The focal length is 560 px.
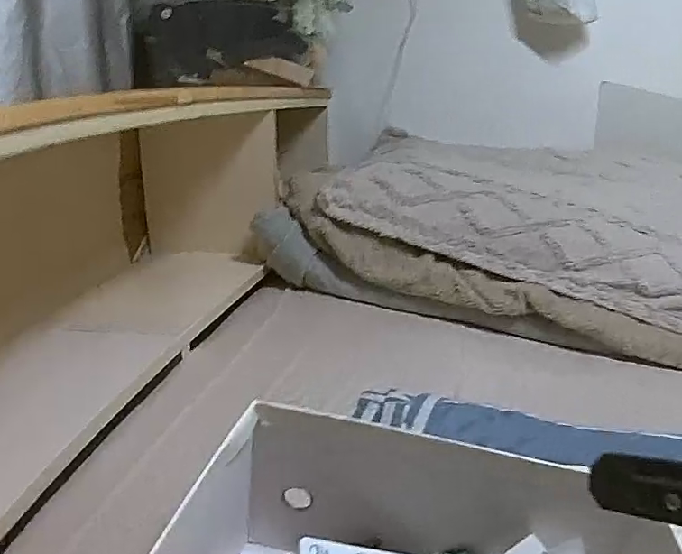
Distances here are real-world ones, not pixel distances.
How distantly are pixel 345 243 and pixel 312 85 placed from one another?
0.369 m

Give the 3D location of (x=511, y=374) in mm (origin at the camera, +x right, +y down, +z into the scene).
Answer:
(211, 114, 657)

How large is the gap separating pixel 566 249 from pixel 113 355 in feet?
2.091

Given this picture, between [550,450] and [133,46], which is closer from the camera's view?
[550,450]

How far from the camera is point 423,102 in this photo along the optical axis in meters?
1.130

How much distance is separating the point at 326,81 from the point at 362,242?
52.6 cm

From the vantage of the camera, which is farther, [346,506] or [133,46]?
[133,46]

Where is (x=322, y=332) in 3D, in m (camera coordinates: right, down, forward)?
(-0.024, 0.072, 0.723)

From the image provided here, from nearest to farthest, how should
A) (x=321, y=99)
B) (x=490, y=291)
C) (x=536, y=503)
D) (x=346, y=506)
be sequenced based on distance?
1. (x=536, y=503)
2. (x=346, y=506)
3. (x=490, y=291)
4. (x=321, y=99)

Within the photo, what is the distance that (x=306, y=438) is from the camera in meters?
0.323

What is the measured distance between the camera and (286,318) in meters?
0.757

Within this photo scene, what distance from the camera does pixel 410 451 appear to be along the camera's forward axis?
0.314m

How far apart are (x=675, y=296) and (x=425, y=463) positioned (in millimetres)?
628

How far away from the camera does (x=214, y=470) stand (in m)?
0.259

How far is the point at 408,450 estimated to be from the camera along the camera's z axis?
0.315m

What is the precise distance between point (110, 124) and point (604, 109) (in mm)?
964

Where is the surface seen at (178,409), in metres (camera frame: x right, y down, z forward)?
(-0.164, 0.128, 0.529)

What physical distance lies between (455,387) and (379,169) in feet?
1.365

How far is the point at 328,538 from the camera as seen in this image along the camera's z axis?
338mm

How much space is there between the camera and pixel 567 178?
0.914m

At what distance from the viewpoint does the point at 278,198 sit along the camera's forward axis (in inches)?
35.34

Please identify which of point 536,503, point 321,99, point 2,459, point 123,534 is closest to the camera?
point 536,503
